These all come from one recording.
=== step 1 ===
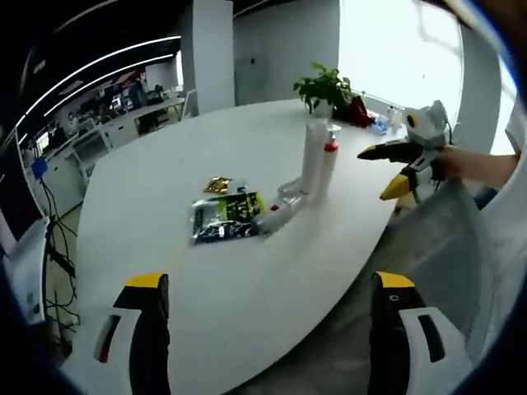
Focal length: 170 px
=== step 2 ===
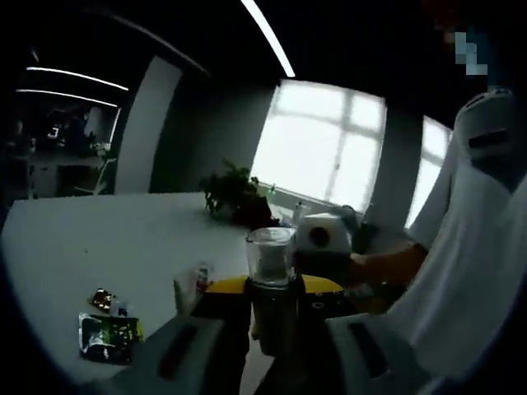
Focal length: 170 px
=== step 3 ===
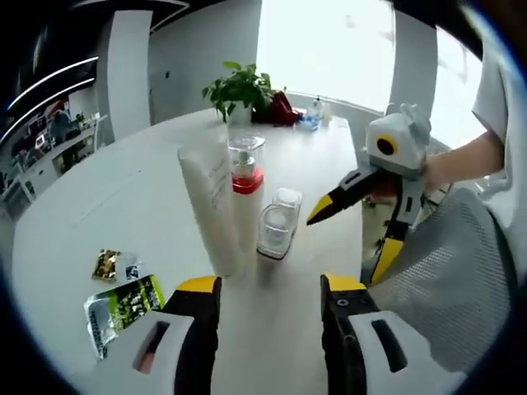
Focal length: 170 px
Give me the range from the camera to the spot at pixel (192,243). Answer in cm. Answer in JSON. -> {"result_cm": 25.5}
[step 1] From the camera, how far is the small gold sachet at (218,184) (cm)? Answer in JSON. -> {"result_cm": 44.0}
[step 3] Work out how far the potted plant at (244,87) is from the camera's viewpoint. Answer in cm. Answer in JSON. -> {"result_cm": 71.9}
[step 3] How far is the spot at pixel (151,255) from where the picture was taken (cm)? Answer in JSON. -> {"result_cm": 22.4}
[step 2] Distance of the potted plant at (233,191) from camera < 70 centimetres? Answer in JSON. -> {"result": false}
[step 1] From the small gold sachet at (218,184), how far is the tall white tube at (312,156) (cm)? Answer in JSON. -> {"result_cm": 25.0}
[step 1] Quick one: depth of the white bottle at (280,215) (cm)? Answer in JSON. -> {"result_cm": 32.6}
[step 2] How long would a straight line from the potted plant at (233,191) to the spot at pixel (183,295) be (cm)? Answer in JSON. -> {"result_cm": 80.5}
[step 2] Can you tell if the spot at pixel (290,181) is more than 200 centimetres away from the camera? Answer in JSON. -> {"result": true}
